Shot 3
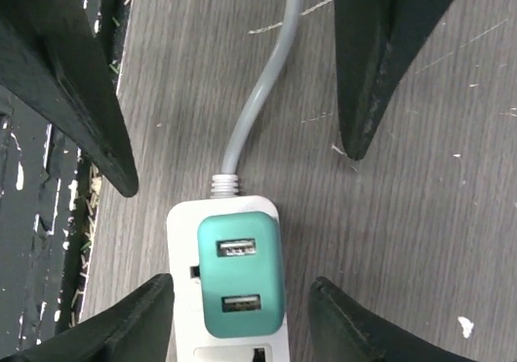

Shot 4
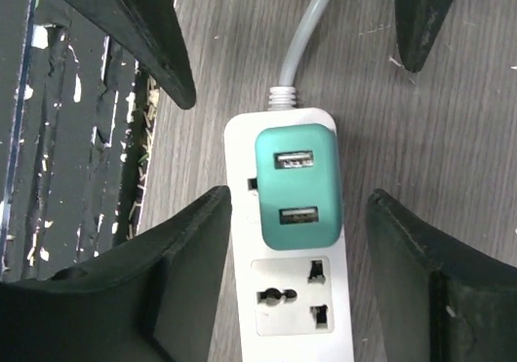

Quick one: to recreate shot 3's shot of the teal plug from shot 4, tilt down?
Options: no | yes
no
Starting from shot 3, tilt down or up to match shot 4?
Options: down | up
down
